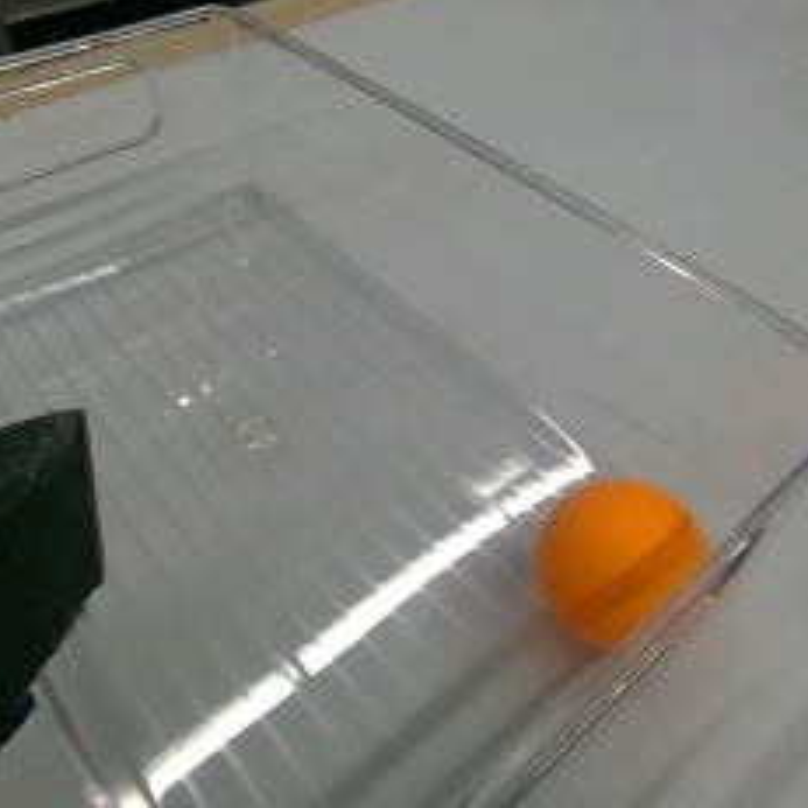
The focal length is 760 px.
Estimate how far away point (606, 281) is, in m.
0.306
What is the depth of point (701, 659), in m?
0.200
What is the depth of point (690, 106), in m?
0.407
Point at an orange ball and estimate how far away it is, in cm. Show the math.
Position in the image: (620, 547)
Edge pixels: (551, 611), (668, 494)
Size in the image = √((668 − 551)² + (611 − 494)²) = 165 px
Actual size ≈ 3.9 cm
Depth = focal length × actual size ÷ size in the image = 760 × 3.9 ÷ 165 = 18.0 cm
